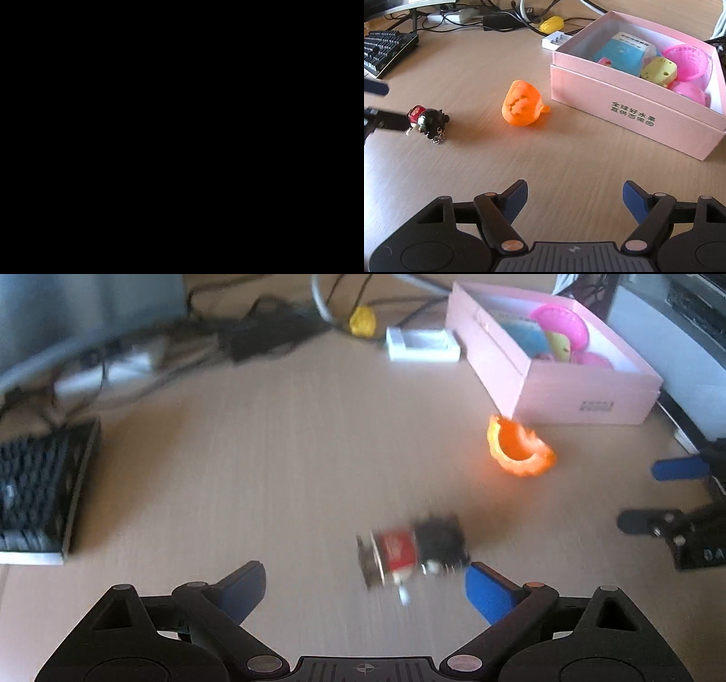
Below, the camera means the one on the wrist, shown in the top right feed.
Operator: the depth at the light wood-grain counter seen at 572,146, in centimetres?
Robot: Close to 21.5 centimetres.
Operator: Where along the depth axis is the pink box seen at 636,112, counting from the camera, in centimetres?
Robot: 20.6 centimetres from the camera.
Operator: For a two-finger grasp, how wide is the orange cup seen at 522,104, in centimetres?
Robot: roughly 4.8 centimetres
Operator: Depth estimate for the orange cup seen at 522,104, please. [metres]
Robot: It's roughly 0.208 metres from the lens.
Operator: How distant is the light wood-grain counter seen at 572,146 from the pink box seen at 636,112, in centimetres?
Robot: 7.6 centimetres
